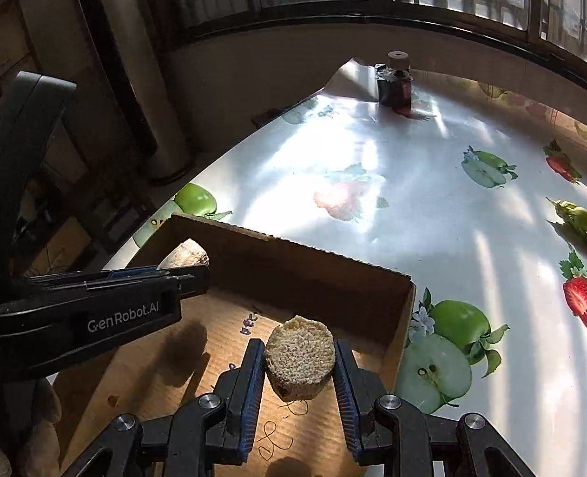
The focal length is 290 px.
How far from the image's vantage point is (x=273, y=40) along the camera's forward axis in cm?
107.9

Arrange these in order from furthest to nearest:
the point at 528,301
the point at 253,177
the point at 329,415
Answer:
the point at 253,177
the point at 528,301
the point at 329,415

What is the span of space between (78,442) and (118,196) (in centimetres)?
164.4

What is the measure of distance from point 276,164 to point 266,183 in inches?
1.43

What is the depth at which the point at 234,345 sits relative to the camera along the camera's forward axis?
182mm

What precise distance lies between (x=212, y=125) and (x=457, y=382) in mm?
1835

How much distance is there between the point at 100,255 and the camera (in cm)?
139.0

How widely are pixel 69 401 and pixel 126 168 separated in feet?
4.53

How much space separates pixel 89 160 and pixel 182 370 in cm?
180.6

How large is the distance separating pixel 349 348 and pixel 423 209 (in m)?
0.19

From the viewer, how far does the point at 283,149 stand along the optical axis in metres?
0.35

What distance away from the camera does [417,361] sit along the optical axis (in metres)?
0.16

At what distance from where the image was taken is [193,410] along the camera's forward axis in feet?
0.22

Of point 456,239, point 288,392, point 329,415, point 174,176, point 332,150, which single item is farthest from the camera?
point 174,176

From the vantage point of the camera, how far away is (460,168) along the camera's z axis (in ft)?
0.95

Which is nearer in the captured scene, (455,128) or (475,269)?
(475,269)

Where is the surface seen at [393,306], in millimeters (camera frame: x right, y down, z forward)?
(67, 44, 177)

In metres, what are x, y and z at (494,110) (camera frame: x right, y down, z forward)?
(0.333, -0.228, 0.356)

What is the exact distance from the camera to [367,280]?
17.6cm

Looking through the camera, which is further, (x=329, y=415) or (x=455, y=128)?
(x=455, y=128)

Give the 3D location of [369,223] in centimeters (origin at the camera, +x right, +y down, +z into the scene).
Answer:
(6.7, -1.4, 24.7)

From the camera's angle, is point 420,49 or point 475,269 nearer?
point 475,269

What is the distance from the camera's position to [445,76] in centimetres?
39.5
